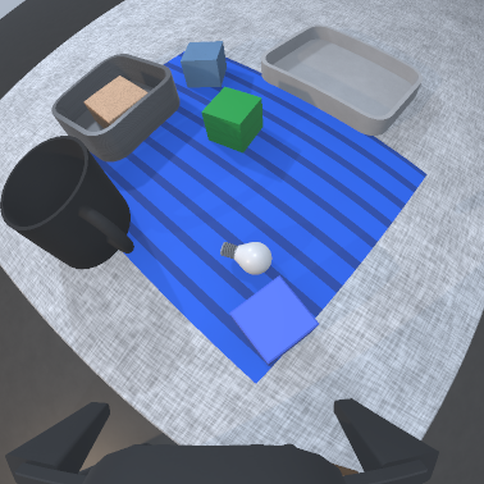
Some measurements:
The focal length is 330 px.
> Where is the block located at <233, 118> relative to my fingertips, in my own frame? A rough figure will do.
right by 0 in, up by 7 in and forward by 7 in
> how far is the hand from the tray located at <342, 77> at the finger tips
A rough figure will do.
15 in
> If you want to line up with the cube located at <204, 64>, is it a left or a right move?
left
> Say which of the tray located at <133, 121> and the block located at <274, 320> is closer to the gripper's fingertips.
the block
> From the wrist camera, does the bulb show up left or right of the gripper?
right
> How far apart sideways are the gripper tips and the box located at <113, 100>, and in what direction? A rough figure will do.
left by 5 in
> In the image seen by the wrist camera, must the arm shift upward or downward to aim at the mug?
up
